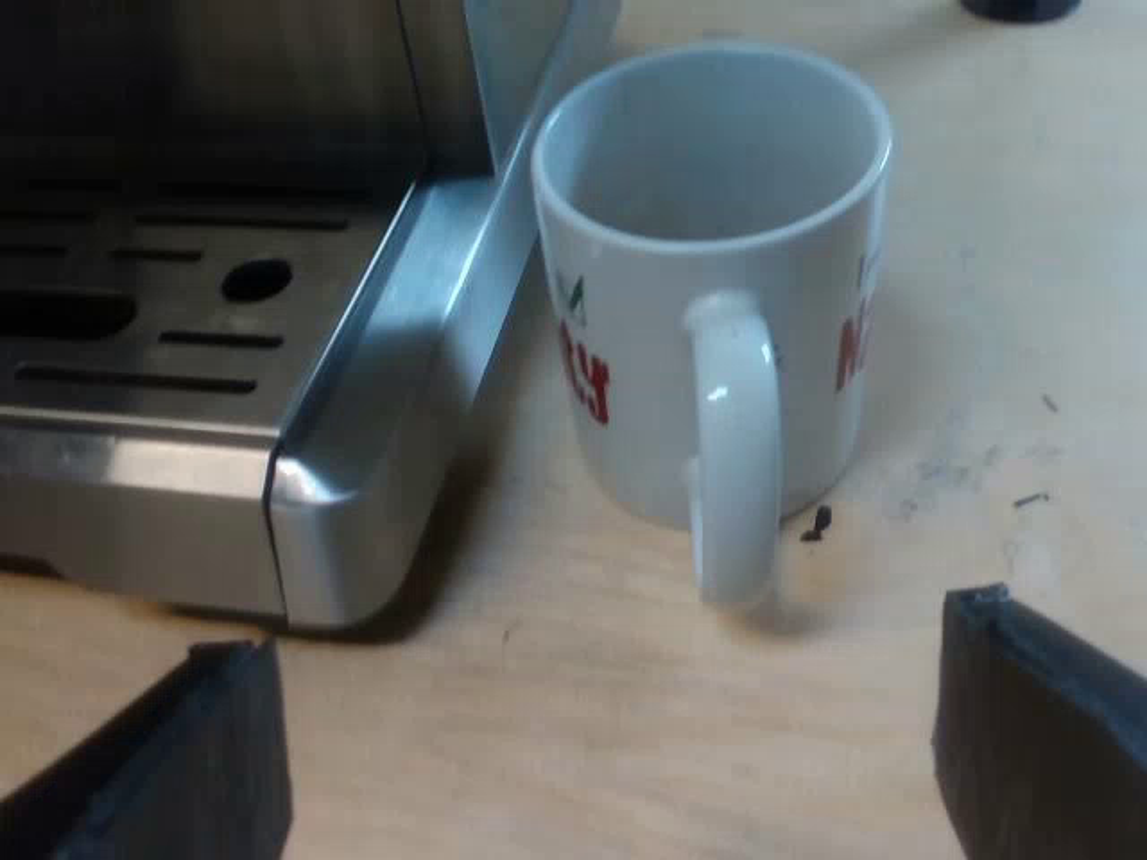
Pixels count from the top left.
| estimated width of the white mug (metres) | 0.076 |
| distance from the drip tray at x=198, y=305 to the white mug at x=789, y=341 (metres) | 0.155 |
| approx. length of the white mug (metres) | 0.124 |
